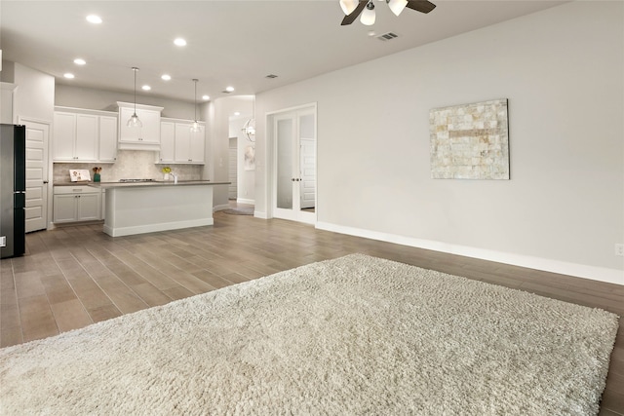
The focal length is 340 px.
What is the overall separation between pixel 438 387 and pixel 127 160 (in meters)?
8.50

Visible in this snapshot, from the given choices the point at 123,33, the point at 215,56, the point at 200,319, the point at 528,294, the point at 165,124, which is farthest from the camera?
the point at 165,124

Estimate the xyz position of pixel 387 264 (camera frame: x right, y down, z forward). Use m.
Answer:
(0.88, 0.66, 3.98)

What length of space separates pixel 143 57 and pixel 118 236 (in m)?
2.95

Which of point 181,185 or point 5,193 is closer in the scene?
point 5,193

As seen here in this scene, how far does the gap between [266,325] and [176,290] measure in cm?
120

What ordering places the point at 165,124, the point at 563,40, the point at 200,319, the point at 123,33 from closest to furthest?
the point at 200,319, the point at 563,40, the point at 123,33, the point at 165,124

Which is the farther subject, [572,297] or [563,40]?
[563,40]

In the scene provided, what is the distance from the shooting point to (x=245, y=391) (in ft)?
5.34

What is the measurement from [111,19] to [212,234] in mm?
3352

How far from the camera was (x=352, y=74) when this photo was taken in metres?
5.95

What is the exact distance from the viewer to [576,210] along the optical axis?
3689mm

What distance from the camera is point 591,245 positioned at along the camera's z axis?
3617 millimetres

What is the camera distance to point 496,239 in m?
4.32

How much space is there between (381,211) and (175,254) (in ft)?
10.5

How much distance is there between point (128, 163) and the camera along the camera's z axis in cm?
822

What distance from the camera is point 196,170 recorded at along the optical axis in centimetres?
959

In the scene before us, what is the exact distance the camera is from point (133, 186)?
222 inches

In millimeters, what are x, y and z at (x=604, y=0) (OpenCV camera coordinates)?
(2960, -2098, 3445)

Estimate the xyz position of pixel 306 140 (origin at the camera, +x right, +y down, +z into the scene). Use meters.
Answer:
(-0.11, -1.43, 7.23)

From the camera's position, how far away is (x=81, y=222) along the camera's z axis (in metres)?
7.11

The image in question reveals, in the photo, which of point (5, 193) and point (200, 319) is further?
point (5, 193)

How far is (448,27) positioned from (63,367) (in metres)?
5.05
